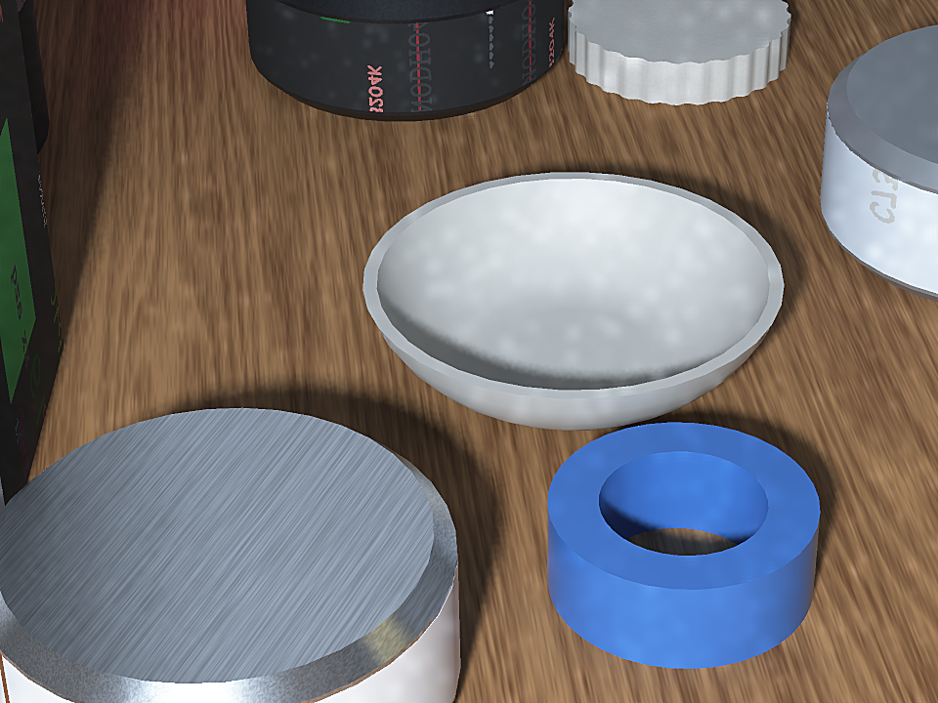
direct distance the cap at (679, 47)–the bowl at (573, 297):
11 cm
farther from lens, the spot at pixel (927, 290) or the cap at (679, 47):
The cap at (679, 47)
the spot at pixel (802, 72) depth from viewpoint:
63 cm
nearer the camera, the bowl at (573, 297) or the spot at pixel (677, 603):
The spot at pixel (677, 603)
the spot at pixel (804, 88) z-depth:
63 cm
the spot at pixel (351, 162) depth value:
60 cm
